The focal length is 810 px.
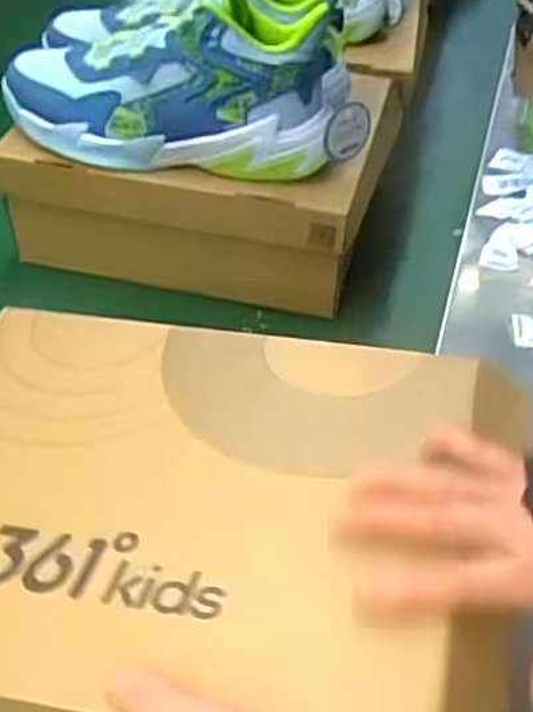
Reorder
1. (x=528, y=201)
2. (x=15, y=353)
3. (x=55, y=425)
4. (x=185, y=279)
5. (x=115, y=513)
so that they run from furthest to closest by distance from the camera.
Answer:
(x=528, y=201) → (x=185, y=279) → (x=15, y=353) → (x=55, y=425) → (x=115, y=513)

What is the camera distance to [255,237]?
26.97 inches

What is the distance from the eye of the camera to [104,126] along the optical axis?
26.29 inches

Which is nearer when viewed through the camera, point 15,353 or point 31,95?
point 15,353

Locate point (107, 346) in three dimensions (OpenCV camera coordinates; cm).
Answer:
(-10.0, -0.6, 50.9)

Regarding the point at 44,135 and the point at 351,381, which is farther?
the point at 44,135

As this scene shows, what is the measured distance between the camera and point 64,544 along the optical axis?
0.393 metres

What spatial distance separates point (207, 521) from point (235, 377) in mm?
110

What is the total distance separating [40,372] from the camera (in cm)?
50.0

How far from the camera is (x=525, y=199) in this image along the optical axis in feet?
2.728

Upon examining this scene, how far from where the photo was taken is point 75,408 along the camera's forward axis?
47.0 cm

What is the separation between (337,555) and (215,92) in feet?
1.340

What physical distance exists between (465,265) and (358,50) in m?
0.304

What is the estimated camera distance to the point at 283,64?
61.9 centimetres

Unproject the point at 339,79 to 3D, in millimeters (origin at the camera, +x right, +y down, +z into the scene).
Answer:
(65, -244, 706)

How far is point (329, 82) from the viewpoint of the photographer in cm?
70.5

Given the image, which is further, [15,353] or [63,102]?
[63,102]

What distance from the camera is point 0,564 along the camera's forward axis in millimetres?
388

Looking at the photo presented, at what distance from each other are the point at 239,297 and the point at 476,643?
0.470 m

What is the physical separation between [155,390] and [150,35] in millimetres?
335

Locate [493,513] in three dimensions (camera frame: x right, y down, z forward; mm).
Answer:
(98, 68, 349)

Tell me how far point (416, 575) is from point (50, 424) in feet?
0.748

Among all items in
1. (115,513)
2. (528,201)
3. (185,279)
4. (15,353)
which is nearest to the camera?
(115,513)
